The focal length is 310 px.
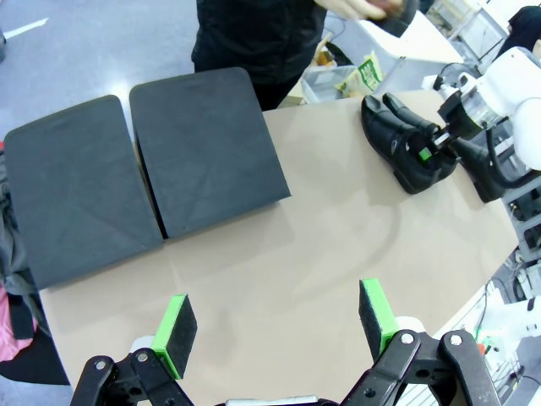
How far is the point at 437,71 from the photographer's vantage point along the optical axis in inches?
107.37

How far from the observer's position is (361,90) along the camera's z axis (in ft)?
6.259

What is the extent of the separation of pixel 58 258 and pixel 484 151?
3.326ft

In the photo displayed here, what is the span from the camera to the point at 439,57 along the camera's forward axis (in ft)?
3.419

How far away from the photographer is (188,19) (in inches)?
76.94

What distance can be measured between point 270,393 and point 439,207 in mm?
584

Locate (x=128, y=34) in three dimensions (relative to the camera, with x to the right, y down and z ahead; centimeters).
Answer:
(-100.4, -121.2, 174.7)

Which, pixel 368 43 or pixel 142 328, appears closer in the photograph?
pixel 142 328

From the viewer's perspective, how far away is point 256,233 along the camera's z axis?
0.537 m

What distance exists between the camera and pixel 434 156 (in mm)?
610

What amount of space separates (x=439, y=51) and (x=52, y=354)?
185.7 cm

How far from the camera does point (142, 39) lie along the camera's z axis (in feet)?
5.780

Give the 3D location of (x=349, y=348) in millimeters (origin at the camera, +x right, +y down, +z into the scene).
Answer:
(140, 255, 504)

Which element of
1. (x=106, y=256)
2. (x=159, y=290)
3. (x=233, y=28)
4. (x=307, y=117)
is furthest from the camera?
(x=307, y=117)

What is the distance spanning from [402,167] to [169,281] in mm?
536

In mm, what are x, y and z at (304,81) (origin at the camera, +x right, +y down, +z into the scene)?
(199, -775, 1778)

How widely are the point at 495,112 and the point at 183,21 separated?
220.5 cm

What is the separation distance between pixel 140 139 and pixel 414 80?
2757mm

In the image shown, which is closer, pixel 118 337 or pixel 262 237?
pixel 118 337

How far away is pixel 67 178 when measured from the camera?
37.9cm

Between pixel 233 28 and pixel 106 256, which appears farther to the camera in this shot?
pixel 233 28

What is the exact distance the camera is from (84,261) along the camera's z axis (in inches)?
14.82

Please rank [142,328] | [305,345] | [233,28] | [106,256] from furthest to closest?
[233,28], [305,345], [142,328], [106,256]
